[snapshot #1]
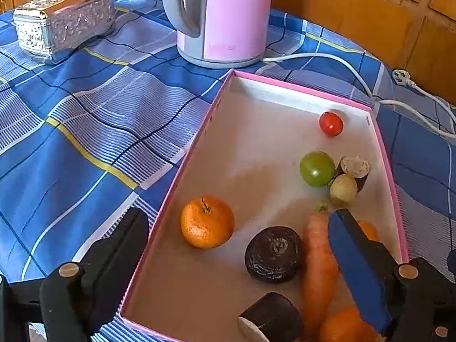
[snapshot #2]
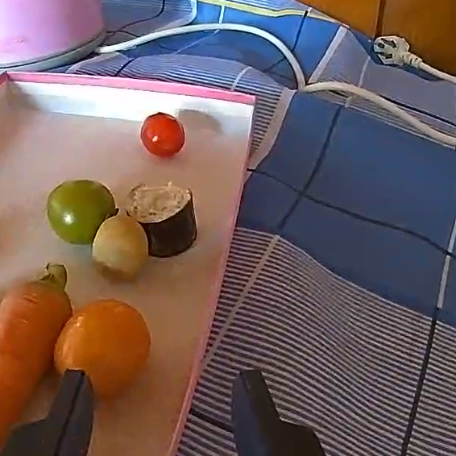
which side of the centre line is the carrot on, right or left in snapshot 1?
Right
